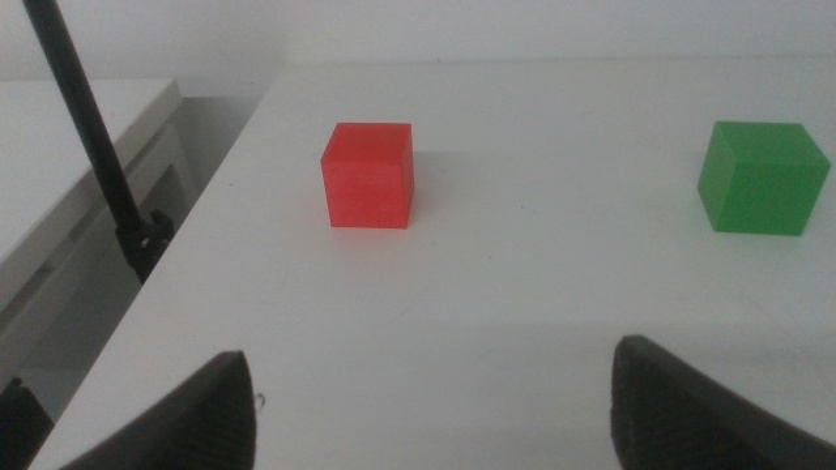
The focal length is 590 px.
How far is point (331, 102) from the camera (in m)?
0.55
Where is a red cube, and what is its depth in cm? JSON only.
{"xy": [369, 172], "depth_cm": 35.4}
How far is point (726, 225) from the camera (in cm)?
35.9
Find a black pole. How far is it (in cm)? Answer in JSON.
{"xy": [92, 145], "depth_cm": 42.9}
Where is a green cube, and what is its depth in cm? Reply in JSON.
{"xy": [764, 176], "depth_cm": 33.7}
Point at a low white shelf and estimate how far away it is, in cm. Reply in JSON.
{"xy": [39, 144], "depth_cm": 49.7}
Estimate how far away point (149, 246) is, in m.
0.47
